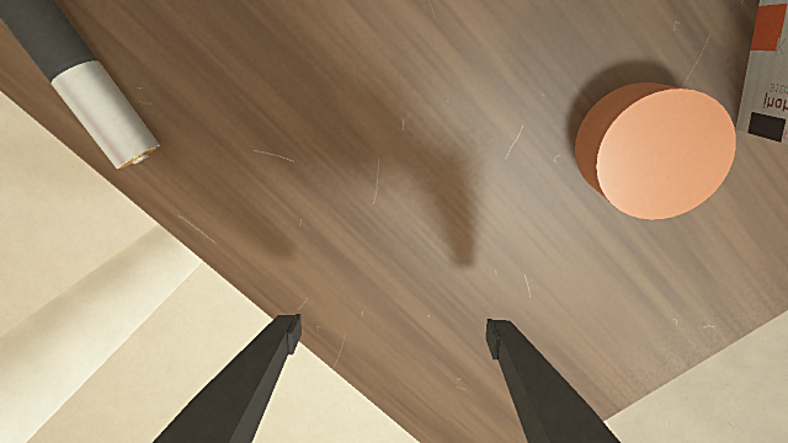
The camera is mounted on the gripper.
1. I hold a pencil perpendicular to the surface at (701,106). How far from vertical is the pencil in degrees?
0°
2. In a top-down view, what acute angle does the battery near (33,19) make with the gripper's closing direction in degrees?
60°
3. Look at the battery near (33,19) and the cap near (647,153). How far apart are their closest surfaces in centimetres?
16.5cm
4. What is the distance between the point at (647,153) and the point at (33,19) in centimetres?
21.6cm
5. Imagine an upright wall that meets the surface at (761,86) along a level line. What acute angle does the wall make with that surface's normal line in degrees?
90°
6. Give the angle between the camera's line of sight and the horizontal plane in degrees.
68°
